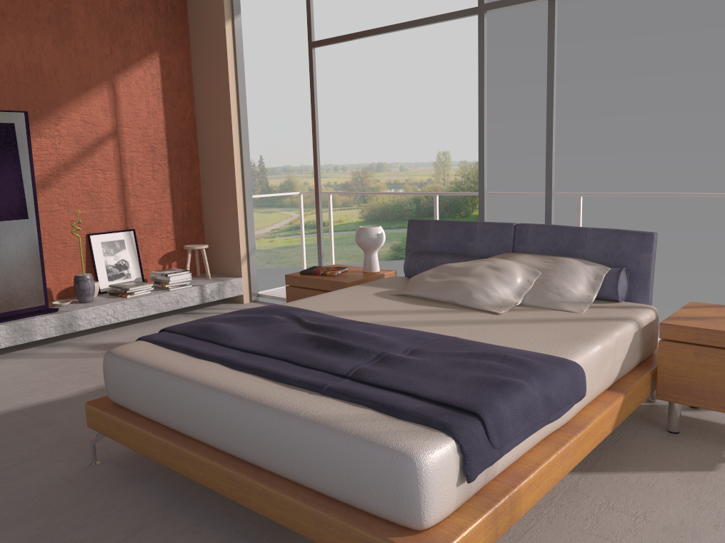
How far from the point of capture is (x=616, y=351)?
2.89 meters

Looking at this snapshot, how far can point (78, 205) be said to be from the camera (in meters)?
5.66

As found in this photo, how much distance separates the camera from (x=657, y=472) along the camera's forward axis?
2.75m

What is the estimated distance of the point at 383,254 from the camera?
78.9 feet

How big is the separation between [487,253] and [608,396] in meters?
1.50

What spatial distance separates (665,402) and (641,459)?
0.79 m

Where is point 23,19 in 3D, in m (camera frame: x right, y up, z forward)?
(-2.78, 2.06, 5.18)

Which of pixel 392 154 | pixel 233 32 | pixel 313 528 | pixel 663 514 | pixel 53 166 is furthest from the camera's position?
pixel 392 154

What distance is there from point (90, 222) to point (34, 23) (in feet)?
5.62

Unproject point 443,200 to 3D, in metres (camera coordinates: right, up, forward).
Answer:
(3.10, 2.69, 24.14)

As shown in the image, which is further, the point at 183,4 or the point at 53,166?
the point at 183,4

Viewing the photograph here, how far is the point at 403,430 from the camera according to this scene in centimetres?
192

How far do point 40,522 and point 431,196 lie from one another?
22185 millimetres

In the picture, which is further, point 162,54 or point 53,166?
point 162,54

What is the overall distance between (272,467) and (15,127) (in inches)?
156

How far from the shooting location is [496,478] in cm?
213

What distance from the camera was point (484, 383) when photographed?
7.18 feet

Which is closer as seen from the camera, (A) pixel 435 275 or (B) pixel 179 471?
(B) pixel 179 471

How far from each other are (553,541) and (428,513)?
752 mm

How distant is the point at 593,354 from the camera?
268cm

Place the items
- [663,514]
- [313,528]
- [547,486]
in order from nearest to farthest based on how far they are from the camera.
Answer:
[313,528] → [547,486] → [663,514]

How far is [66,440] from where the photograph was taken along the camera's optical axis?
3.28m

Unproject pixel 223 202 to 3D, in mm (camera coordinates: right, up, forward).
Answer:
(-1410, 701, 6411)
